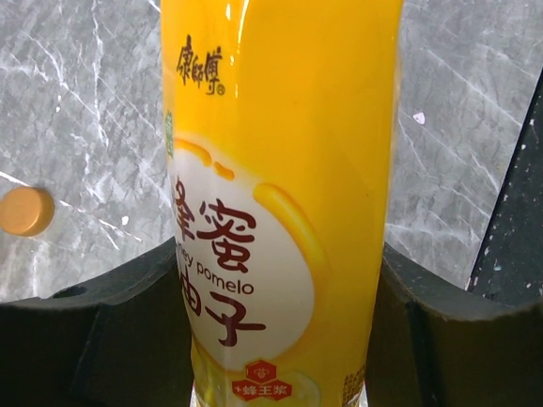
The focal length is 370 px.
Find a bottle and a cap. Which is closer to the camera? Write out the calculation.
Bottle: pixel (280, 61), depth ≈ 5.6 cm
Cap: pixel (28, 207), depth ≈ 29.0 cm
Compare the depths: 5.6 < 29.0
Closer: bottle
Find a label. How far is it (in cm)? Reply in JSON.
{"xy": [245, 275], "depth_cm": 7.1}
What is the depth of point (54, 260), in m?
0.289
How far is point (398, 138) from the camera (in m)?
0.281
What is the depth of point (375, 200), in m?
0.072
